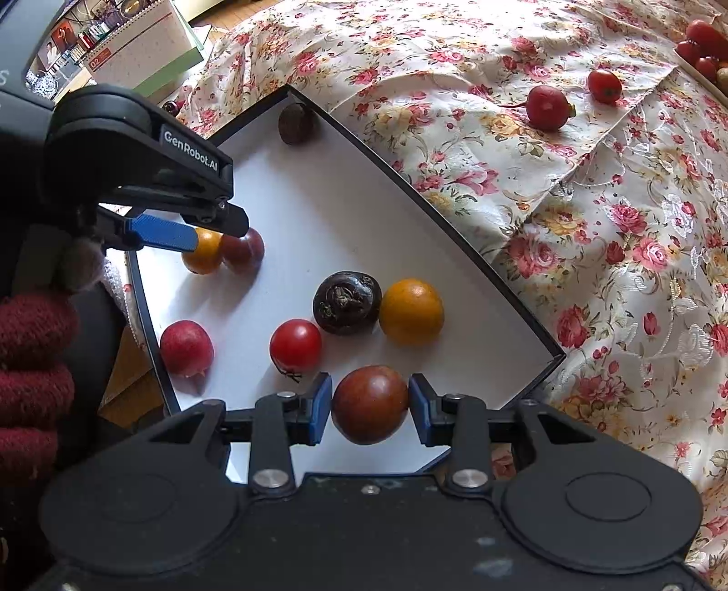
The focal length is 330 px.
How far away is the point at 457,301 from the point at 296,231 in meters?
0.132

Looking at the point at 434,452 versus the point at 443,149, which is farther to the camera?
the point at 443,149

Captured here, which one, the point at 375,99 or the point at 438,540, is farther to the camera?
the point at 375,99

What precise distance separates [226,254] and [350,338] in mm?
112

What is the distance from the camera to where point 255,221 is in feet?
0.882

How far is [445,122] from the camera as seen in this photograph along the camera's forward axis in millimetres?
221

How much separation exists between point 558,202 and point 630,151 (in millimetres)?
100

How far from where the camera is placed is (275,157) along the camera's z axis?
0.288m

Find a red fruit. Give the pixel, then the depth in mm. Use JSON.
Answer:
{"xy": [187, 347], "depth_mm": 207}

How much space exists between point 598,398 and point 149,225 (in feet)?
0.894

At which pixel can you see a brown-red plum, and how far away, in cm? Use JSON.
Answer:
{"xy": [369, 405], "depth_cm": 11.5}

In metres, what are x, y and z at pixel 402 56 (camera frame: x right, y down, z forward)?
(0.027, -0.222, 0.255)

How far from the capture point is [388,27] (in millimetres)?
283

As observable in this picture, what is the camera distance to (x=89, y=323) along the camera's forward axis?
0.723ft

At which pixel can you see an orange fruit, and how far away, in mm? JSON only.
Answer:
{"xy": [412, 311], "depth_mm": 184}

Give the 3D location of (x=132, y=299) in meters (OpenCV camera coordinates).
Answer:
(-0.205, 0.002, 0.237)

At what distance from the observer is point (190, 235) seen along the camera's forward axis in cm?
20.2

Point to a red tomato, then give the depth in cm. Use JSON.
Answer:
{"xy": [296, 344], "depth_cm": 19.7}

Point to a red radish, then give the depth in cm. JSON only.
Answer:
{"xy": [548, 107], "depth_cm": 19.4}

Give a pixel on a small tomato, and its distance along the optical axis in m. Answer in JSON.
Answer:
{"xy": [604, 85], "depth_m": 0.198}

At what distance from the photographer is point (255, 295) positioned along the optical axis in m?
0.245

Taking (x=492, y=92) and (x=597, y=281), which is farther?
(x=492, y=92)

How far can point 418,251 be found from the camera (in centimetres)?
22.4
